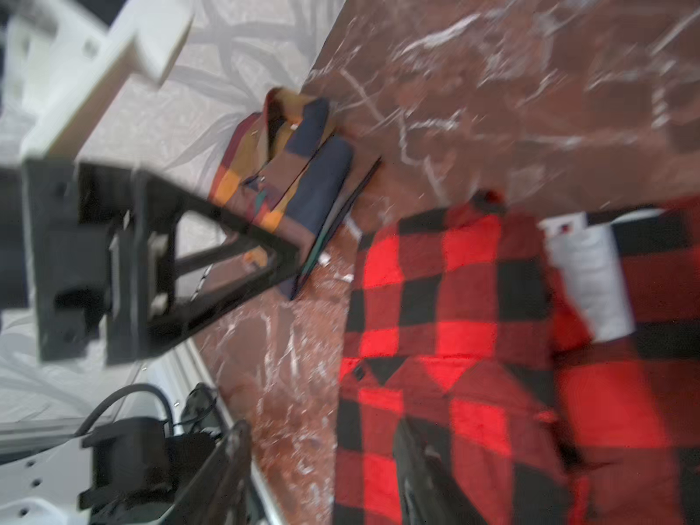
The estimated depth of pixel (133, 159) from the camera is 438 mm.
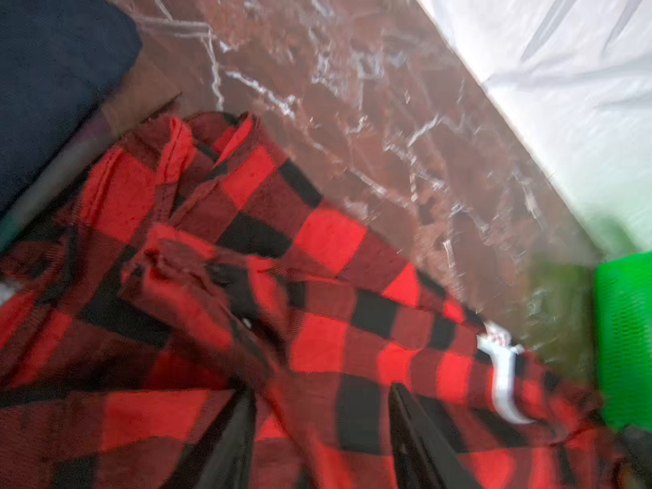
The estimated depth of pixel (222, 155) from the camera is 164 mm.
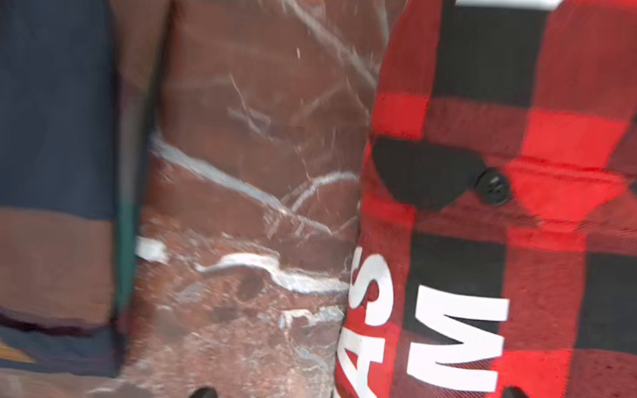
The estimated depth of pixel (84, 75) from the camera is 204 mm.
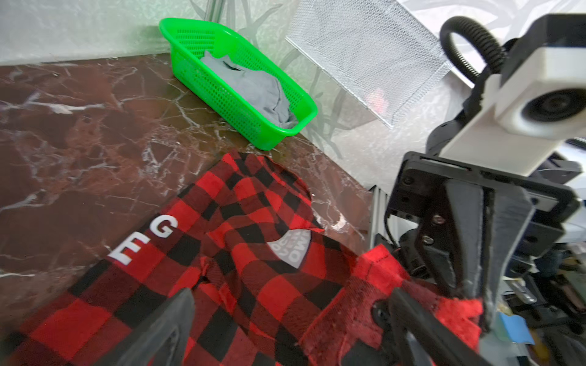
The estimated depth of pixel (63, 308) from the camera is 197 mm.
